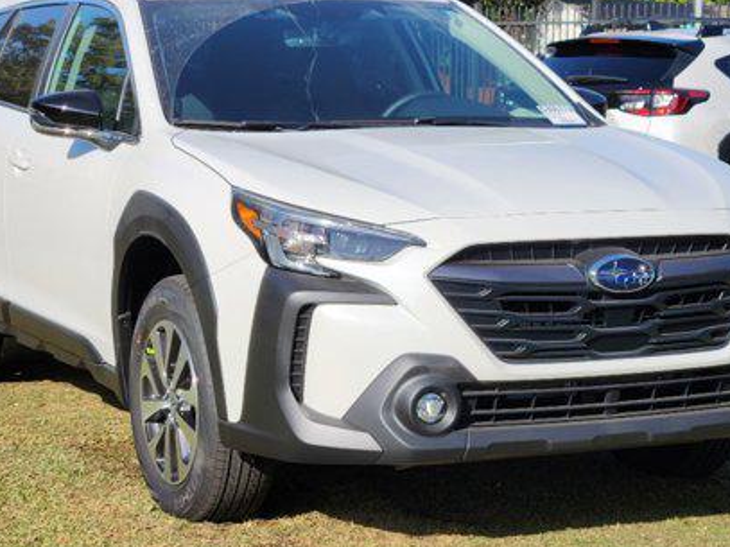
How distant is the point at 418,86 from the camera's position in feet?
21.2

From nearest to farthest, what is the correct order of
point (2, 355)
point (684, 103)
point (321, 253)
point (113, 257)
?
point (321, 253), point (113, 257), point (2, 355), point (684, 103)

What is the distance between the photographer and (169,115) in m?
5.98

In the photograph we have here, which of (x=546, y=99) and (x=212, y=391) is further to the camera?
(x=546, y=99)

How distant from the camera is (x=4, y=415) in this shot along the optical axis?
290 inches

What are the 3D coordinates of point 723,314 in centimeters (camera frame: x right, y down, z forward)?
(107, 12, 538)

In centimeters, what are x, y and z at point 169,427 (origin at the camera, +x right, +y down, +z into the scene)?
(-62, 49, 571)

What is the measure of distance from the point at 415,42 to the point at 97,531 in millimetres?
2248

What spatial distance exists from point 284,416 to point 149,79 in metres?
1.56

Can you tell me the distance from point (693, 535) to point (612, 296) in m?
0.91

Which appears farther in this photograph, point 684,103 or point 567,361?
point 684,103

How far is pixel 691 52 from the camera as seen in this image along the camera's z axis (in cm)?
1459

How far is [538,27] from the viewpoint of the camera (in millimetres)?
33667

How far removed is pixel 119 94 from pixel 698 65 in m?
8.99

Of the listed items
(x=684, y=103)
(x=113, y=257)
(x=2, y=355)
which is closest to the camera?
(x=113, y=257)

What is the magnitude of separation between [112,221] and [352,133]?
0.86 metres

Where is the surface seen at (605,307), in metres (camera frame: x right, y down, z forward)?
(0.68, 0.10, 5.15)

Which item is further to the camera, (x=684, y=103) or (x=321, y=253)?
(x=684, y=103)

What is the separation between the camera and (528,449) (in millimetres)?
5106

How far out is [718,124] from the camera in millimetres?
14442

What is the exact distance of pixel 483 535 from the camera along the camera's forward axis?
557cm

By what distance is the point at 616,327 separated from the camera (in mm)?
5183

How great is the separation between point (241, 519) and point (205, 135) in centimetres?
123
